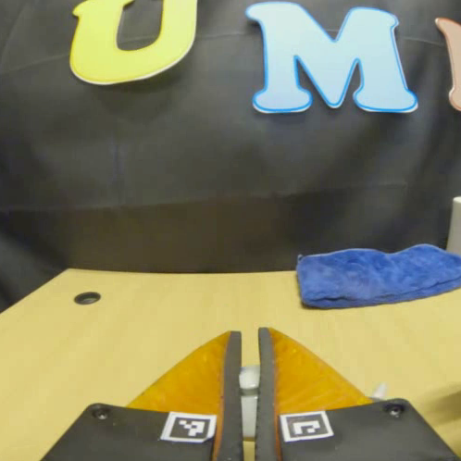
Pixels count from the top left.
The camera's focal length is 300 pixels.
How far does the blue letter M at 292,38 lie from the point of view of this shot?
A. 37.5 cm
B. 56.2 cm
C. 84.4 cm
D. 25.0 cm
B
